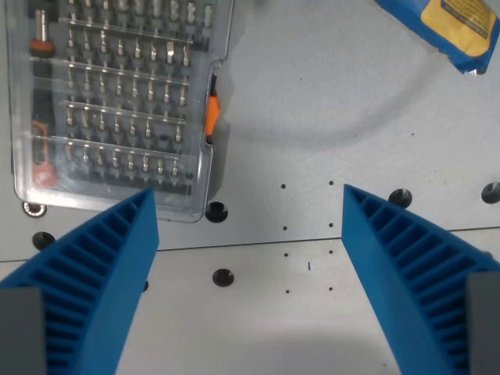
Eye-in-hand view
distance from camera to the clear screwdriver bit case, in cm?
30.7 cm
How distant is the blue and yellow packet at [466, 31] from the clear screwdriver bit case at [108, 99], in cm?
22.5 cm
